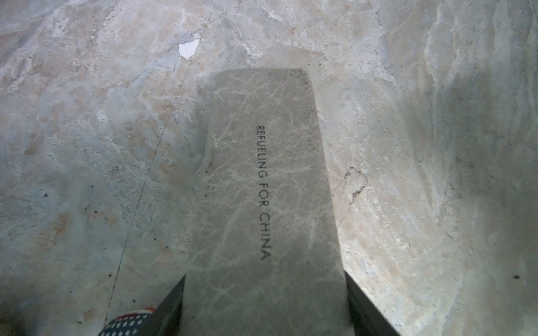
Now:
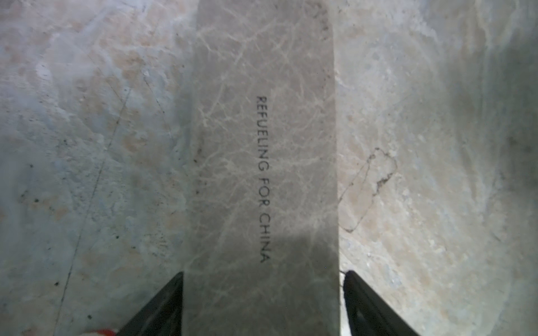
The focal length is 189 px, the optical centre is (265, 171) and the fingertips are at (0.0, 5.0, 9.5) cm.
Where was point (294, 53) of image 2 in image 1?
[284, 98]
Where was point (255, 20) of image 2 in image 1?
[255, 82]
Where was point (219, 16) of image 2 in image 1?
[231, 82]
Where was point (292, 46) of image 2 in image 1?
[282, 94]
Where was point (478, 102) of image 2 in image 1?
[430, 130]
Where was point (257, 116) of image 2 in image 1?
[257, 138]
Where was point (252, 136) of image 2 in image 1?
[253, 152]
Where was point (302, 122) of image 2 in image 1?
[293, 141]
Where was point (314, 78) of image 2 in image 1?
[300, 112]
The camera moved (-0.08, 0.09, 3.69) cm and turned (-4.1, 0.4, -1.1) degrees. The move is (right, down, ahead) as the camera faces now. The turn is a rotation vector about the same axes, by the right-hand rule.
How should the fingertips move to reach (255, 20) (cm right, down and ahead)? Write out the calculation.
Same point in image 1: (255, 82)
Lens distortion: small
Without the rotation = (255, 82) rotated by (4.1, -0.4, 1.1) degrees = (255, 65)
Shift in y = 65 - 20 = 45 px
Pixels from centre = 65 - 171 = -106 px
Depth = (focal length * move down - pixels from centre * move ahead) / shift = (189 * 0.09 - (-106) * 3.69) / 45 = (17.01 - (-391.14)) / 45 = 408.15 / 45 = 9.1 cm
Right of the camera ~ -0.5 cm
Down from the camera ~ -6.8 cm
From the fingertips = (right, down, depth) - fingertips = (-0.5, -6.8, 9.1) - (0.0, 5.0, 9.5) = (-0.5, -11.8, -0.4) cm
Between the fingers? no
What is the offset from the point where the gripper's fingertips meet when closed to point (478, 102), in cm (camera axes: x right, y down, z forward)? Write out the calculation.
Same point in image 1: (430, 130)
Lens distortion: small
Without the rotation = (430, 130) rotated by (4.1, -0.4, 1.1) degrees = (431, 119)
Shift in x = 431 - 478 = -47 px
Pixels from centre = 431 - 265 = 166 px
Depth = (focal length * move right - pixels from centre * move ahead) / shift = (189 * (-0.08) - 166 * 3.69) / (-47) = (-15.12 - 612.54) / (-47) = -627.66 / (-47) = 13.4 cm
Right of the camera ~ 15.2 cm
Down from the camera ~ -4.6 cm
From the fingertips = (right, down, depth) - fingertips = (15.2, -4.6, 13.4) - (0.0, 5.0, 9.5) = (15.2, -9.6, 3.9) cm
Between the fingers? no
